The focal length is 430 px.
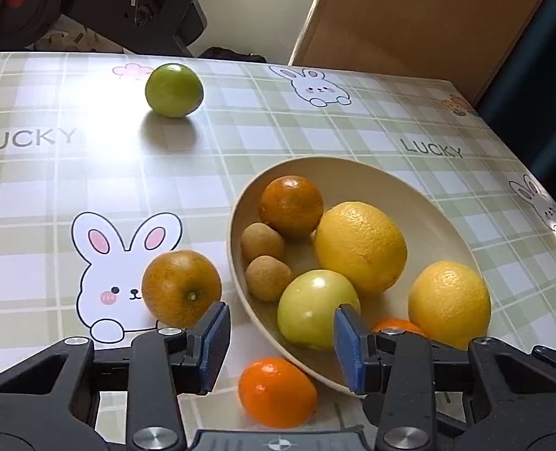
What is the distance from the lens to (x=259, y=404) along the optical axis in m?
0.19

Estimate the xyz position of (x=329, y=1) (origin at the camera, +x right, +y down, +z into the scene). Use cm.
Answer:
(7.7, -33.3, 57.0)

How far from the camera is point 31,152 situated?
0.27m

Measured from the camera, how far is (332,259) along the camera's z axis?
249mm

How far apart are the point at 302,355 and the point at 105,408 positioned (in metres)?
0.11

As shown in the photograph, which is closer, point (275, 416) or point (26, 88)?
point (275, 416)

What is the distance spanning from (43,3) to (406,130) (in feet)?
3.21

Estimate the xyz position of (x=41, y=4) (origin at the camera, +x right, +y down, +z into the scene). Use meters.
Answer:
(-0.616, -0.569, 0.876)

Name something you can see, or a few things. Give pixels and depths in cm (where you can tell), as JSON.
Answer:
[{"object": "pale green fruit", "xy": [315, 306], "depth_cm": 22.0}, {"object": "exercise bike", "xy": [110, 0]}, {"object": "beige plate", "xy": [408, 218]}, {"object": "green lime", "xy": [173, 91], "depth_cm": 32.1}]

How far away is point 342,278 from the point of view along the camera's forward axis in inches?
9.08

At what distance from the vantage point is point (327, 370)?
9.13 inches

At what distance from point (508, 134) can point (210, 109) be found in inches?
20.03

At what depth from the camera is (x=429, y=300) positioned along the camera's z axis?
247 millimetres

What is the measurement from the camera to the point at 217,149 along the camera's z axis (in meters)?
0.34

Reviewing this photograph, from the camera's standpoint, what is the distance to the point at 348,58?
2.087 feet

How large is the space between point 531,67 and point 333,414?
604mm

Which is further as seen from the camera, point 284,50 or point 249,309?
point 284,50
